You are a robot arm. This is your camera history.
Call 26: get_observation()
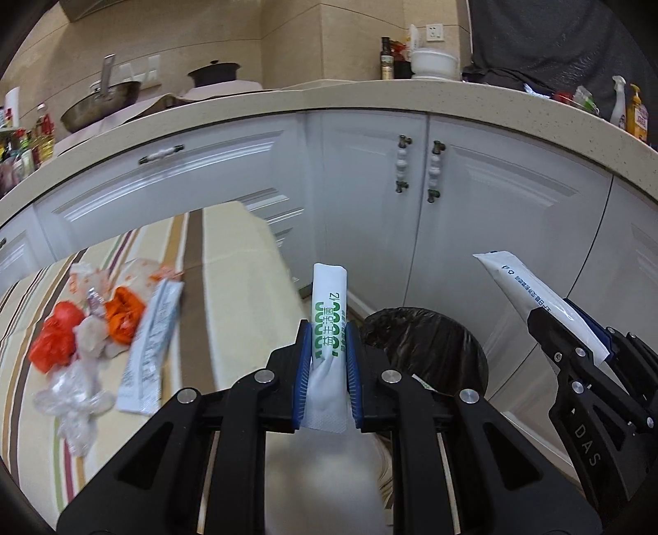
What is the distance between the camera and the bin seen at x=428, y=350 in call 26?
About 19.5 in.
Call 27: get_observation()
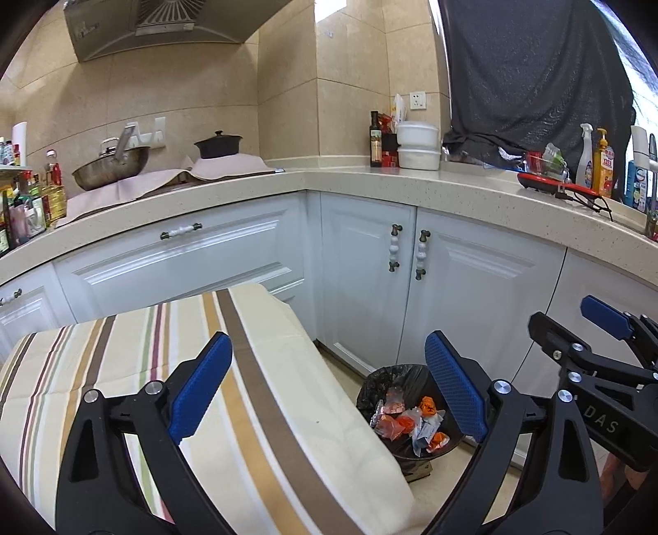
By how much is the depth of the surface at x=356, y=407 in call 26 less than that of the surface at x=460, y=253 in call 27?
16.3 in.
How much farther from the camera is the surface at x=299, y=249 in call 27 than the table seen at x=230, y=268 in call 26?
23.7 in.
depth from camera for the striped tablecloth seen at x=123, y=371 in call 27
About 10.9 in.
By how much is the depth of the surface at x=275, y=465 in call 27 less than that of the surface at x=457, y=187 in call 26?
8.3 in.
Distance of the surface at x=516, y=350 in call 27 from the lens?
About 16.6 in.
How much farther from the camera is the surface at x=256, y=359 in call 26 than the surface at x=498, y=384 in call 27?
4.1 in.
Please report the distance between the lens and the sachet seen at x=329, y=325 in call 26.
About 4.8 in.
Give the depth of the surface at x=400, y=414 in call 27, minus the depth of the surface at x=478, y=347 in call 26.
4.8 in.
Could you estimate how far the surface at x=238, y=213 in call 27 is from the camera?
About 26.5 in.
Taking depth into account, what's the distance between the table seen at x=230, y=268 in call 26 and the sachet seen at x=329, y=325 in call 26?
About 7.3 in.
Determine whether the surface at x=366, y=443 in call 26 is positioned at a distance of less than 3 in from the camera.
No.
